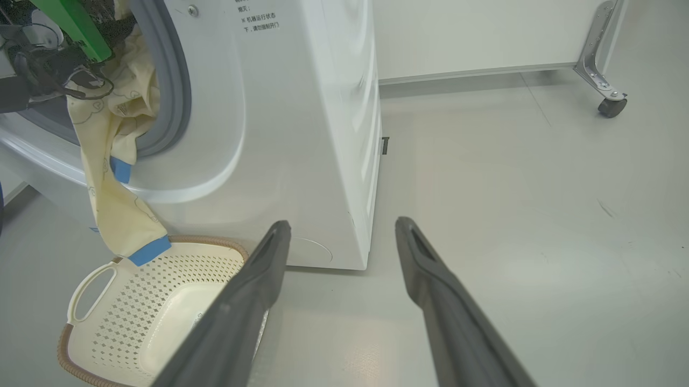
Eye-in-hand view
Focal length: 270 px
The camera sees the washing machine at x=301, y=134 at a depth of 268 millimeters.
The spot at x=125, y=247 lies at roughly 363 millimeters from the camera.
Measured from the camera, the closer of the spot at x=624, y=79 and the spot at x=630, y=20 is the spot at x=624, y=79.
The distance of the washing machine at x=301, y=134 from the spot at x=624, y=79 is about 1062 millimeters.
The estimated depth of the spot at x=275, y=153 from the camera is 292 millimeters.
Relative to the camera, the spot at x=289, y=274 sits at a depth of 522 millimeters.
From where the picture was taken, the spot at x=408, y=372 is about 385 millimeters away.
